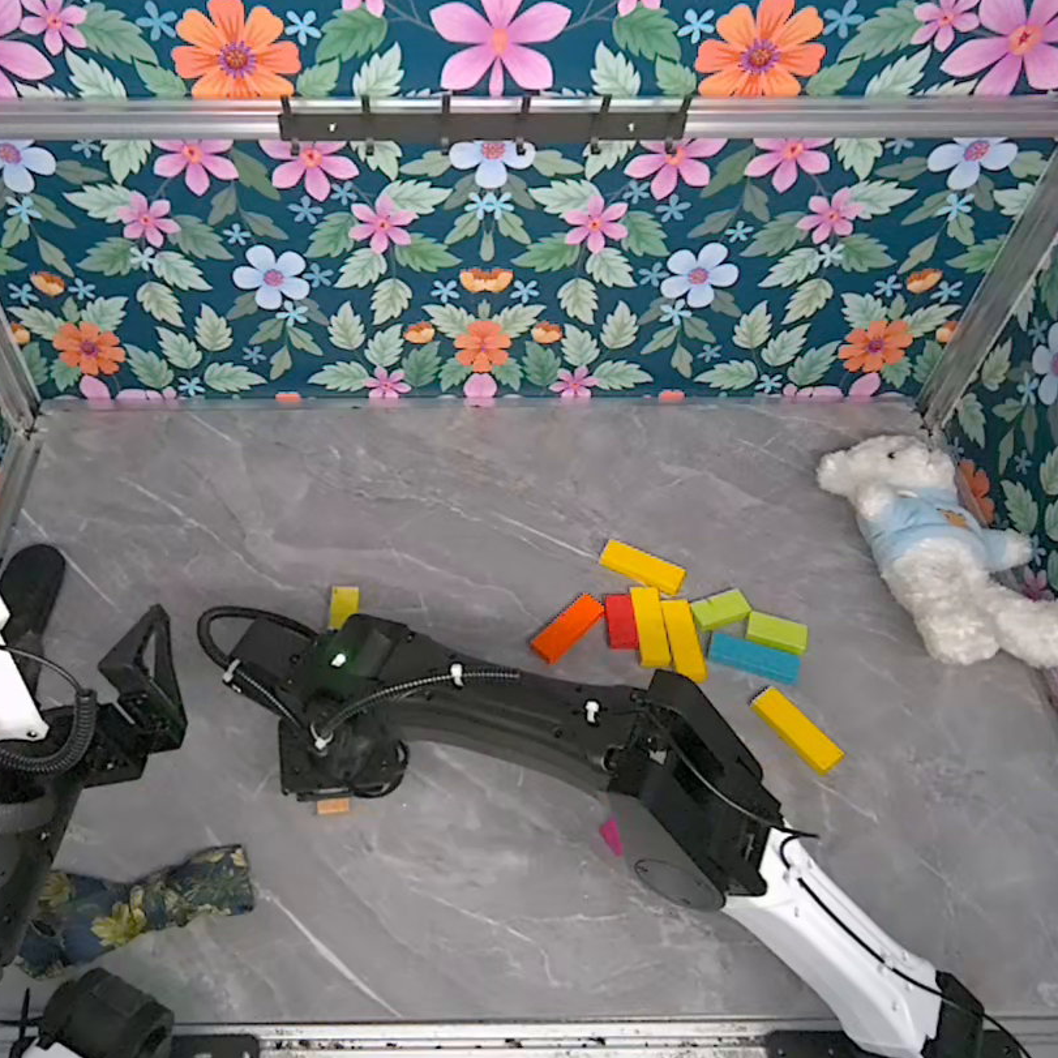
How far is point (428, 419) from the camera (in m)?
1.222
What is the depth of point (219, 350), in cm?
120.0
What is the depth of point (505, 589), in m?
1.065
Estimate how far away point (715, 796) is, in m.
0.593
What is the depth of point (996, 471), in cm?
115.3
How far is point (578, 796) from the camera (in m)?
0.590
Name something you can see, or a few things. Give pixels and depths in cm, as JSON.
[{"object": "floral fabric pouch", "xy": [75, 919], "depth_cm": 79.8}, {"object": "white teddy bear plush", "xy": [929, 538], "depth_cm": 98.5}]
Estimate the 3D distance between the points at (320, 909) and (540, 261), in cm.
72.4
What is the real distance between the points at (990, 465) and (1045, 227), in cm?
28.7
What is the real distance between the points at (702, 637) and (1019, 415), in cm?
47.7
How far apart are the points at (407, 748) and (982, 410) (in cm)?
91.8
